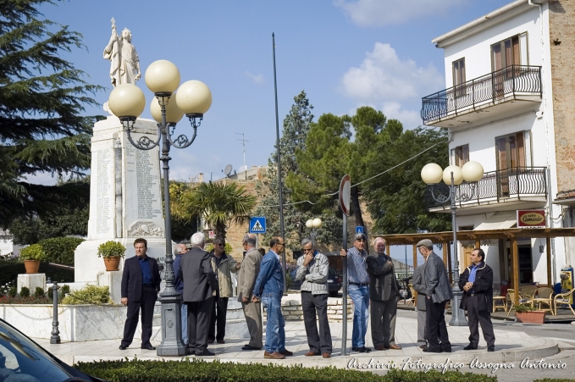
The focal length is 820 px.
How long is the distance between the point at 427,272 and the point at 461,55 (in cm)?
2421

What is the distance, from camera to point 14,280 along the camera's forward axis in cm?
2533

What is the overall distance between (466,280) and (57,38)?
1966cm

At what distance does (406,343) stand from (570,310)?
555 inches

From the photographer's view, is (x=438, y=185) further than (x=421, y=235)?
Yes

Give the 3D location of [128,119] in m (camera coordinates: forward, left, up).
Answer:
(13.75, 2.67, 1.19)

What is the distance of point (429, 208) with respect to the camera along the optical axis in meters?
36.2

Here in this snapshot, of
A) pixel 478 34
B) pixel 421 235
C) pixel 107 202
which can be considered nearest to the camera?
pixel 107 202

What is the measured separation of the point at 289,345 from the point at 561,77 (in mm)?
20578

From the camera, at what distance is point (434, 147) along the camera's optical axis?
150ft

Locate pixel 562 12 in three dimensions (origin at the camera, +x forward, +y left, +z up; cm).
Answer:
(3071, -1030, 669)

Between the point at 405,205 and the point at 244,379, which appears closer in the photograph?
the point at 244,379

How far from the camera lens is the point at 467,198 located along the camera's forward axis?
107ft

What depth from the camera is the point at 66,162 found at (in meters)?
26.9

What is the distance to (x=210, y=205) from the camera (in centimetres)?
3696

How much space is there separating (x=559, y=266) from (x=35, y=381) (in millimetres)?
28465

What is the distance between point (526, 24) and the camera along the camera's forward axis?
31364 millimetres

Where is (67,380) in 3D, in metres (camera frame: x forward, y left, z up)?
(3.88, 1.04, -0.90)

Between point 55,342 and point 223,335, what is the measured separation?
3.15 metres

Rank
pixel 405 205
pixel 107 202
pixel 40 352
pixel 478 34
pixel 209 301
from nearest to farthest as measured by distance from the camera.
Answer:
pixel 40 352, pixel 209 301, pixel 107 202, pixel 478 34, pixel 405 205

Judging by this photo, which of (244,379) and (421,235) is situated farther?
(421,235)

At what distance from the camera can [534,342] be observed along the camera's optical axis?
14.4 meters

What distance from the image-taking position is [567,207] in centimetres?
2996
